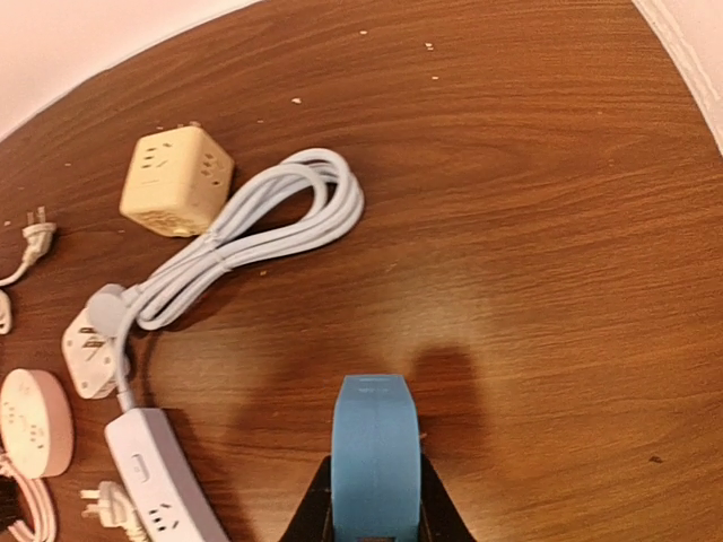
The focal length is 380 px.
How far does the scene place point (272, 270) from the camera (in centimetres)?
24.1

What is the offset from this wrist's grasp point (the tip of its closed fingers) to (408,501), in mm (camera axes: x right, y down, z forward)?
(7, -5, -21)

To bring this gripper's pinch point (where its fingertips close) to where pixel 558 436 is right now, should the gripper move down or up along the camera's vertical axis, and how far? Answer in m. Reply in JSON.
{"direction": "down", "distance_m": 0.041}

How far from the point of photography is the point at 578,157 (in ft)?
0.73

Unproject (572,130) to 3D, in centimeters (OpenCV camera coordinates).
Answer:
(14.2, -9.5, 22.7)

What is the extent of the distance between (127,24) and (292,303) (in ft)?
1.30

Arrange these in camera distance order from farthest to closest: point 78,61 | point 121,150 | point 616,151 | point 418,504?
point 78,61 > point 121,150 > point 616,151 > point 418,504

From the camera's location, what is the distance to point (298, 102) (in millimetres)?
272

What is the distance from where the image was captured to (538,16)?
10.09 inches

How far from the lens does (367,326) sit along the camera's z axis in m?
0.22

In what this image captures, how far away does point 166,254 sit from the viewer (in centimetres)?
26.2

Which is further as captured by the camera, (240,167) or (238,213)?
(240,167)

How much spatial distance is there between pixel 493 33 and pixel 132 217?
0.30 metres

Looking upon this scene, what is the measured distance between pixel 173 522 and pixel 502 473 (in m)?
0.20

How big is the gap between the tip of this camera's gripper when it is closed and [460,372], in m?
0.12

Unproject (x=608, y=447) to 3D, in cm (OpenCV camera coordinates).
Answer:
(14.1, 10.5, 17.7)

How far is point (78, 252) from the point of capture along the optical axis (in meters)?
0.28

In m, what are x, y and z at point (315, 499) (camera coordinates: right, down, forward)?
(-0.011, 0.049, 0.070)

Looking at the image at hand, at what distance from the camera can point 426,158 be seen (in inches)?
9.47

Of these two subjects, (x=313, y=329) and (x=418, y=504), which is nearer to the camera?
(x=418, y=504)

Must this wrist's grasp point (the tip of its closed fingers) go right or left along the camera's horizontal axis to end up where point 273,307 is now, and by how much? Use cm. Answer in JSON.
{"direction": "left", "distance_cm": 6.0}

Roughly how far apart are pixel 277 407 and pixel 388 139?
0.19 meters

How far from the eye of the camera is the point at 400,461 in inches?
3.02

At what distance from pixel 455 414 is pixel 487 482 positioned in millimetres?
46

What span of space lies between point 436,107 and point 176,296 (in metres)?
0.22

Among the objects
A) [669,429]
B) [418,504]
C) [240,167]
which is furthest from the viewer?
[240,167]

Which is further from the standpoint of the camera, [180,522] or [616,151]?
[616,151]
